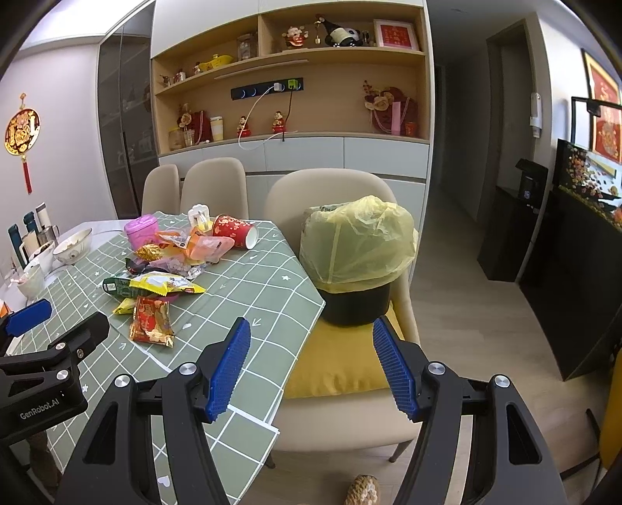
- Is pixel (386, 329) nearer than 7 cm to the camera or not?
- no
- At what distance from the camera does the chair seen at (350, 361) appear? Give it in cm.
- Somewhere near 52.0 cm.
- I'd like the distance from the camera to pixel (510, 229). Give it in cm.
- Roughly 131.9 cm.
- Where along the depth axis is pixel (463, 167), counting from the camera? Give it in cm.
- 261.3 cm from the camera.
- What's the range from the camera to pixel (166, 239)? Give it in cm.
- 38.2 cm from the camera.
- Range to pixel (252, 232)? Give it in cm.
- It's 48.2 cm away.
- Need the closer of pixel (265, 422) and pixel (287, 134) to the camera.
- Pixel (265, 422) is the nearer one.
